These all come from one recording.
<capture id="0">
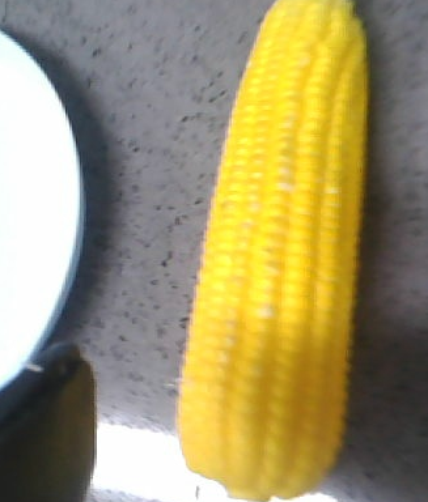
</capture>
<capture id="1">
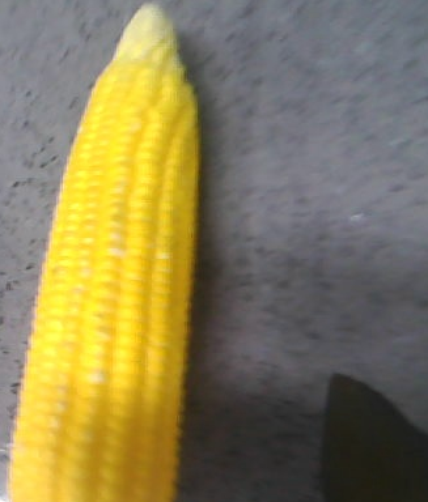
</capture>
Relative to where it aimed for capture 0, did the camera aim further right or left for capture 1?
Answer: Right
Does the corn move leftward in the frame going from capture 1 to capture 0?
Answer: No
